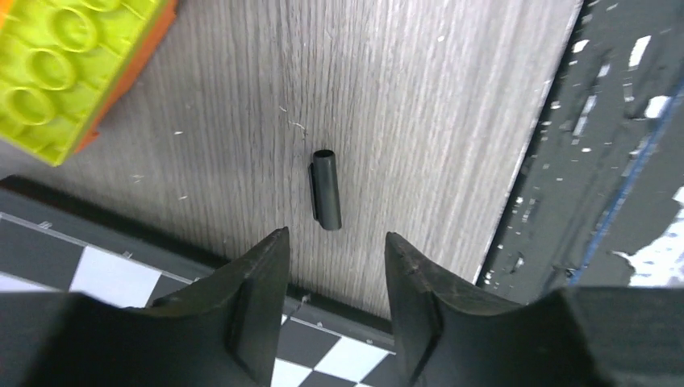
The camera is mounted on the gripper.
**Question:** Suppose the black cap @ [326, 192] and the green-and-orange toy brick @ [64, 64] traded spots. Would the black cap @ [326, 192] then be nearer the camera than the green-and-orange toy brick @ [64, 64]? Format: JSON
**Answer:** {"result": "yes"}

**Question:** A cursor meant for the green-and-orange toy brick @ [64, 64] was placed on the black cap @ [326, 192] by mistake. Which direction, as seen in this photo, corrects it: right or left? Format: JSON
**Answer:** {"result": "left"}

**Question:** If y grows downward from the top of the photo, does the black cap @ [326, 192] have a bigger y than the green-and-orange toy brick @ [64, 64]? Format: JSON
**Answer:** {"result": "yes"}

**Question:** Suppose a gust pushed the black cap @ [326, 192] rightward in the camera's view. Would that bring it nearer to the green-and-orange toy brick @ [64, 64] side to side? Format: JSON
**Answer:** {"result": "no"}

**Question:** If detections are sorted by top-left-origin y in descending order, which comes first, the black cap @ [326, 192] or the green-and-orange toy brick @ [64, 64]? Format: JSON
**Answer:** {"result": "the black cap"}

